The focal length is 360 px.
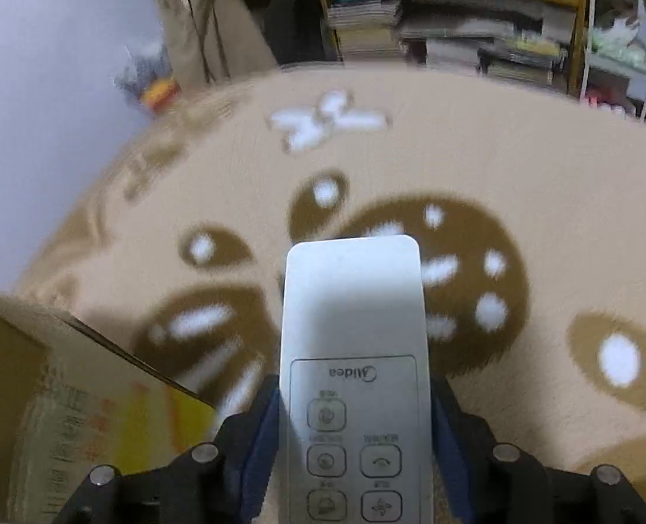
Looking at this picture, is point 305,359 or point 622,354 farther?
point 622,354

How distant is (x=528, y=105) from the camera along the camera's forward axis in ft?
0.869

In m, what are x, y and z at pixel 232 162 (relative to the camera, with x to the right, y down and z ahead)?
(-0.079, -0.088, 0.299)

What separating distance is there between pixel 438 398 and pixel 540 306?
105 mm

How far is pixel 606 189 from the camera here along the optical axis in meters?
0.191

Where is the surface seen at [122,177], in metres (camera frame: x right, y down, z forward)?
(-0.248, -0.107, 0.387)

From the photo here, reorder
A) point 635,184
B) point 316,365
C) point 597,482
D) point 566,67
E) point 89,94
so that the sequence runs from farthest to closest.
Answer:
point 89,94 > point 566,67 > point 635,184 > point 316,365 > point 597,482

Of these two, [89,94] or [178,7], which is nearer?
[178,7]

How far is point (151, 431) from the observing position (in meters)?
0.120

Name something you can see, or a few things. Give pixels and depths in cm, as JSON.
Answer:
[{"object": "white Midea remote", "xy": [355, 371], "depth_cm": 10.5}]

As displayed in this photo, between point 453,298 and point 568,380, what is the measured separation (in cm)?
7.4

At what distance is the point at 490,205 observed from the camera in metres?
0.204

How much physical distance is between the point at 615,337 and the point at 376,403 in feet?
0.464

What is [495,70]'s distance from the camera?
2.686 ft

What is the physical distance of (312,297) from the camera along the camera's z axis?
120 millimetres

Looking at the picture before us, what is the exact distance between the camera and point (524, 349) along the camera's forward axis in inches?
5.92

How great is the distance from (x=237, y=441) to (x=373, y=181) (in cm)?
19.4

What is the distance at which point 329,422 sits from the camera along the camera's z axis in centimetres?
9.9
